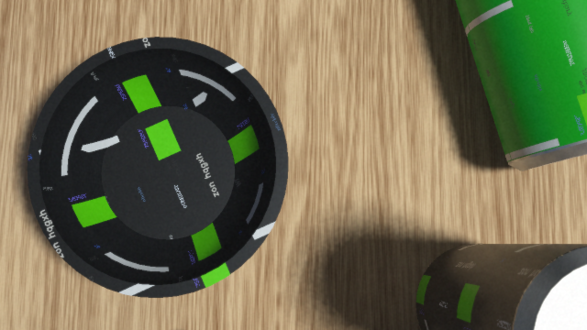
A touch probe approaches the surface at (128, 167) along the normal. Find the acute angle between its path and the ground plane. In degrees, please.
90°
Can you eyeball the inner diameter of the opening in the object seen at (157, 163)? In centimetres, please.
9.4cm
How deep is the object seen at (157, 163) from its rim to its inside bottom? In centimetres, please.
3.4cm
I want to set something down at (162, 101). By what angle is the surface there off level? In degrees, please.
49°
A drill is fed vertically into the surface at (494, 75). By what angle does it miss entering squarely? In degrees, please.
76°
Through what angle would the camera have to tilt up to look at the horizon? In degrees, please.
84°
